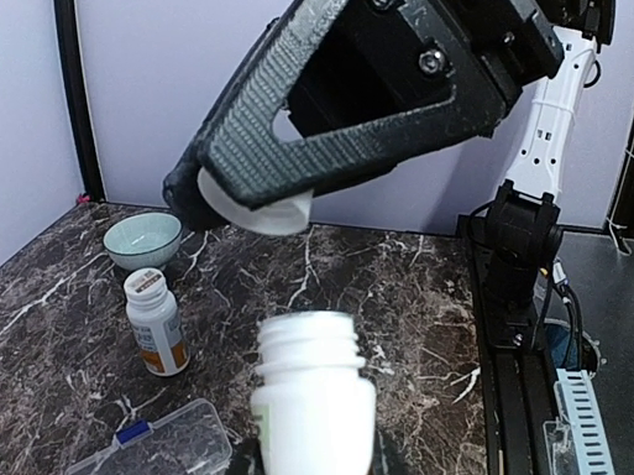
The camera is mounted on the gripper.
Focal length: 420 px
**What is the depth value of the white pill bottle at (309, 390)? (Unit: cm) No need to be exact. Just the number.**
8

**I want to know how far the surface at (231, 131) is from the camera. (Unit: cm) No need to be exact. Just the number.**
8

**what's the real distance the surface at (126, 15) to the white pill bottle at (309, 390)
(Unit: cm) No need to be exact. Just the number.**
78

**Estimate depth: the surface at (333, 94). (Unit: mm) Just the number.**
129

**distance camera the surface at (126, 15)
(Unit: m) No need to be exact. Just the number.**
0.63

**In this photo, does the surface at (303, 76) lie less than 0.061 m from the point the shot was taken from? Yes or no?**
No.

